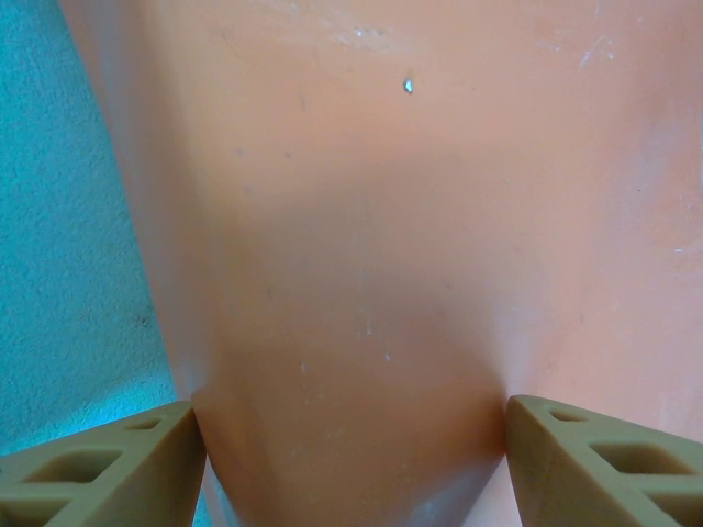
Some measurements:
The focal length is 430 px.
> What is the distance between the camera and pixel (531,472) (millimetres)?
roughly 81 mm
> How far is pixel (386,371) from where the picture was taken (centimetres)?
roughly 8.3 cm
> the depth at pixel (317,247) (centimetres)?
roughly 7.8 cm
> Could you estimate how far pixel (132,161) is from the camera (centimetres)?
roughly 9.7 cm
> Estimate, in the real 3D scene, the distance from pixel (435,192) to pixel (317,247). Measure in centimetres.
roughly 2.6 cm
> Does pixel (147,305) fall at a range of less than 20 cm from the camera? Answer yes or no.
yes
